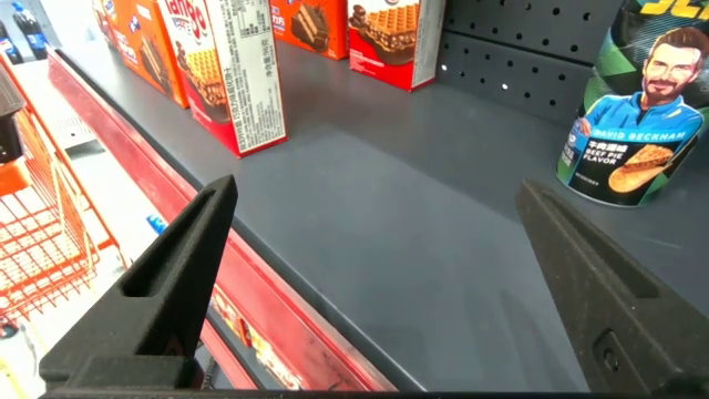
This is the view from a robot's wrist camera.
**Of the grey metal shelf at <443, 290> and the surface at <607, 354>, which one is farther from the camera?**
The grey metal shelf at <443, 290>

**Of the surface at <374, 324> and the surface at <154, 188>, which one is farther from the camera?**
The surface at <154, 188>

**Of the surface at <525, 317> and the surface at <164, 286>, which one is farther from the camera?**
The surface at <525, 317>

